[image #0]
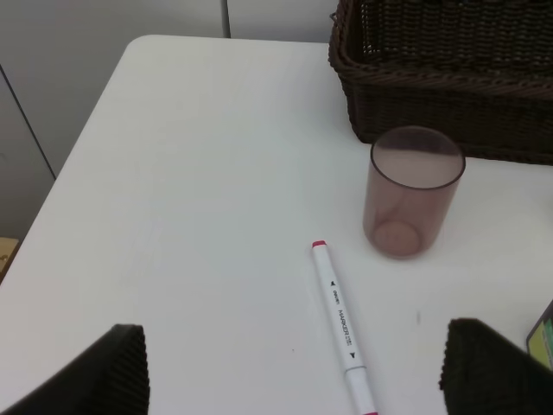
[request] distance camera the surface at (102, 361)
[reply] 91 mm
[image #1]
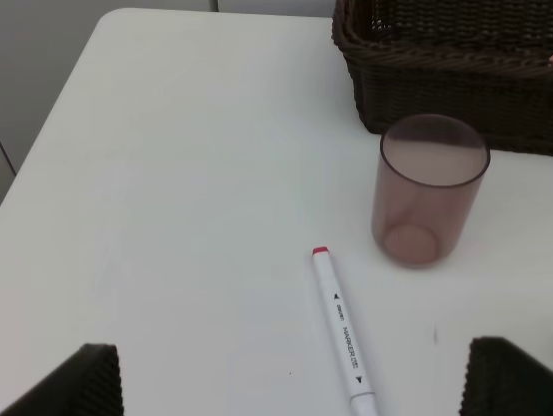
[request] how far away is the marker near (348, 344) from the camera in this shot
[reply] 359 mm
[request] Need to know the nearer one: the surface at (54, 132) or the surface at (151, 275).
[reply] The surface at (151, 275)
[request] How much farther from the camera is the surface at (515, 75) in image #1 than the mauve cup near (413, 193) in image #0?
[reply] 58 mm
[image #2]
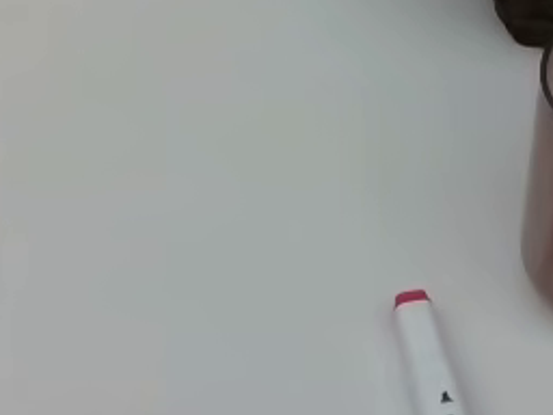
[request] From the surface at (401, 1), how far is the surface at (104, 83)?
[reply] 119 mm
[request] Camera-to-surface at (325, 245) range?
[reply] 432 mm
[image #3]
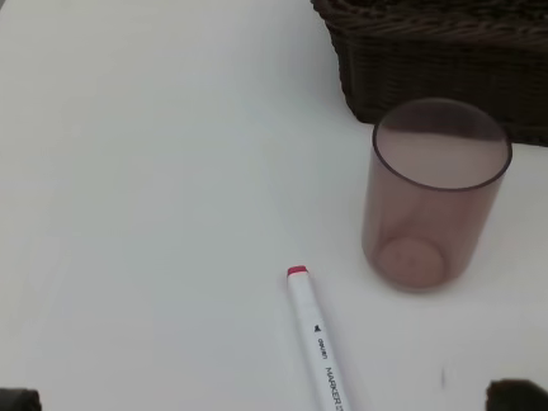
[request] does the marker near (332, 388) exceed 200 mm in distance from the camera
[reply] Yes
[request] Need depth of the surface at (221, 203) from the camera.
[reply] 450 mm
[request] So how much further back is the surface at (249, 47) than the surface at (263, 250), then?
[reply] 120 mm
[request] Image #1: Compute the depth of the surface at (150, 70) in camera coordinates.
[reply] 552 mm
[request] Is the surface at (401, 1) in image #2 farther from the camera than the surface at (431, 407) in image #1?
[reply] Yes
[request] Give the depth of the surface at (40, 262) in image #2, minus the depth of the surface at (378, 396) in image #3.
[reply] 61 mm
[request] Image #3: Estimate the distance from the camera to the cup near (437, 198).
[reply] 348 mm
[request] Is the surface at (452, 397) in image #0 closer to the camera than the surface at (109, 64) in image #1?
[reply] Yes
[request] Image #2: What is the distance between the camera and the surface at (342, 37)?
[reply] 496 mm
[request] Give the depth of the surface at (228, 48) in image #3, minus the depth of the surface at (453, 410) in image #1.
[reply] 201 mm
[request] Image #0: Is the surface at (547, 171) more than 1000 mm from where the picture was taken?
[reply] No
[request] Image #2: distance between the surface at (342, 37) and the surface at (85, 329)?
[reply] 157 mm
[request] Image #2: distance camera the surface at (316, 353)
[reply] 404 mm
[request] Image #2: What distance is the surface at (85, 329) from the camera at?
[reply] 414 mm
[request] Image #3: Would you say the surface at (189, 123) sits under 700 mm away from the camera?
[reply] Yes
